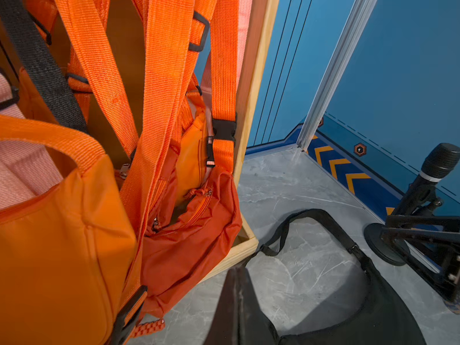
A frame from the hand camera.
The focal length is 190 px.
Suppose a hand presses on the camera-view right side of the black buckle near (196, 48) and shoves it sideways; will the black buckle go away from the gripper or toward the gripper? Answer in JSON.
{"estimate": "away from the gripper"}
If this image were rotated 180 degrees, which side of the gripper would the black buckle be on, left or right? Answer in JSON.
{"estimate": "right"}
